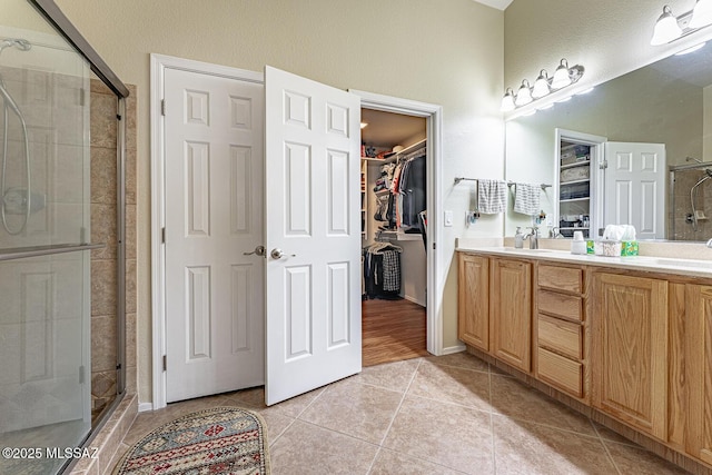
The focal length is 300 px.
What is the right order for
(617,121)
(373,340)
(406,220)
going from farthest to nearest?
(406,220)
(373,340)
(617,121)

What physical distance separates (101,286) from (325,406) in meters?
1.41

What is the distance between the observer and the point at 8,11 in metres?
1.14

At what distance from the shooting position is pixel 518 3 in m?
2.59

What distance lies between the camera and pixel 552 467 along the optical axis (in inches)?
51.5

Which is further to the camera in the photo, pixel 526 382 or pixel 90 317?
pixel 526 382

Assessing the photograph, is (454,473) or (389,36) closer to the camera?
(454,473)

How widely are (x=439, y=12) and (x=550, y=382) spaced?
282 centimetres

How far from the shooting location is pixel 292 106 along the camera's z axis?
1.84 meters

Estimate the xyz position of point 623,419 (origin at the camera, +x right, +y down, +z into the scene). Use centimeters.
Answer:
(126, 86, 143)

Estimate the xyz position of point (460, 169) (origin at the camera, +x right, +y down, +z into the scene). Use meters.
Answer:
(0.88, -0.57, 2.57)

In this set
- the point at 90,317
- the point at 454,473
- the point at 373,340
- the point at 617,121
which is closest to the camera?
the point at 454,473

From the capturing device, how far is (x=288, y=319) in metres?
1.85

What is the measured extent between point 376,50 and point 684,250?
90.3 inches

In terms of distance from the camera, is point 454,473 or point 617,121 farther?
point 617,121

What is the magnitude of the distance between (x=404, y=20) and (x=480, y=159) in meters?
1.27

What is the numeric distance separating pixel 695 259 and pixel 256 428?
2.47m

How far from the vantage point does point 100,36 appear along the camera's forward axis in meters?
1.67

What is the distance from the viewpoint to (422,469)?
4.25ft

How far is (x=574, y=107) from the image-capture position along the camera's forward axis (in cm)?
227

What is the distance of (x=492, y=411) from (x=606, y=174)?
1721mm

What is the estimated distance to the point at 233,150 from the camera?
6.29 ft

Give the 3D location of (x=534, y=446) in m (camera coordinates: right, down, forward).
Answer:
(0.85, 0.99, 1.44)
